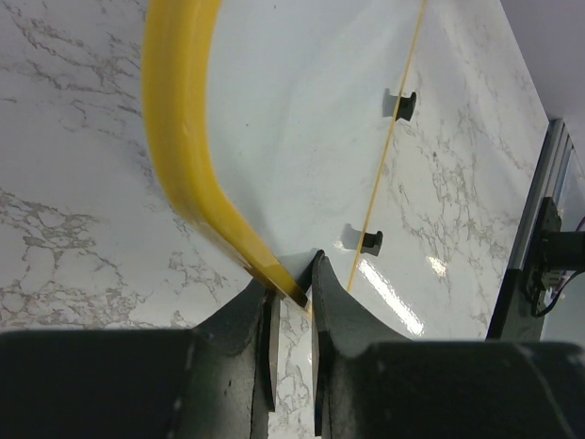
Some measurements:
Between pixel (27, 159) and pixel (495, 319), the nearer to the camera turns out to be pixel (27, 159).
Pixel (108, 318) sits 21.0 centimeters from the camera.
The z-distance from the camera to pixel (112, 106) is 21.9 centimeters.
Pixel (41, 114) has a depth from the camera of 19.7 centimeters.
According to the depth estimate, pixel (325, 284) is 11.8 centimeters from the camera.
